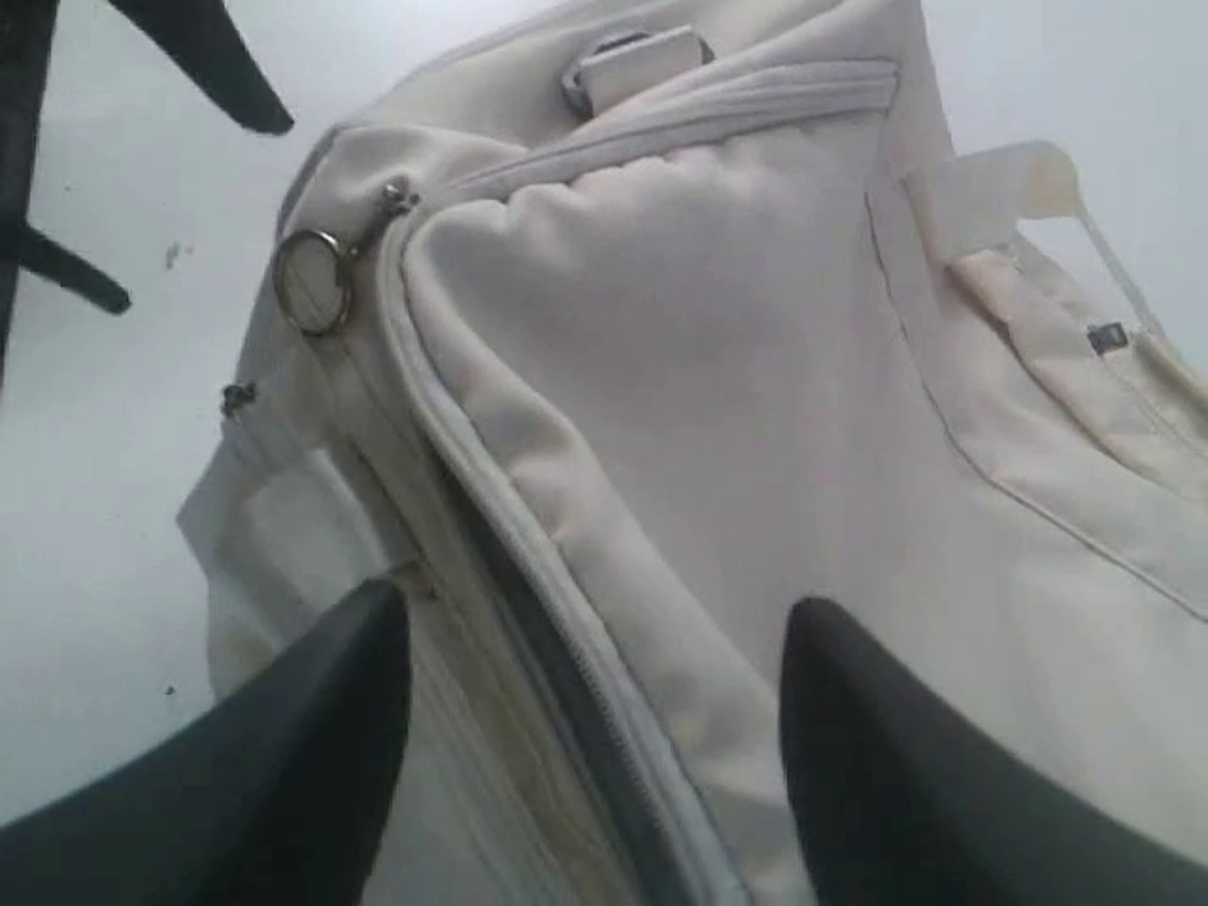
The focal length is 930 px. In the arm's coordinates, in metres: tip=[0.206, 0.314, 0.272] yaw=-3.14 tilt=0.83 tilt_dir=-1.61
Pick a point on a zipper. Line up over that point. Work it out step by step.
Zipper: pixel (565, 699)
Going straight down, the gripper lands at: (572, 744)
Offset right in the picture ≈ -0.002 m
Offset up in the picture ≈ 0.009 m
Picture right, in the arm's axes = (cos(yaw), sin(yaw)) = (cos(-3.14), sin(-3.14)) = (-1.000, -0.002)
Picture up, in the arm's axes = (-sin(yaw), cos(yaw)) = (0.002, -1.000)
Move = offset right × picture right + offset up × picture up = -0.002 × (-1.000, -0.002) + 0.009 × (0.002, -1.000) = (0.002, -0.009) m
New position = tip + move = (0.206, 0.314) + (0.002, -0.009) = (0.208, 0.305) m
Distance to move = √(0.002² + (-0.009)²) = 0.009 m
Lined up before the move (within 0.02 m)? 0.009 < 0.02, so yes
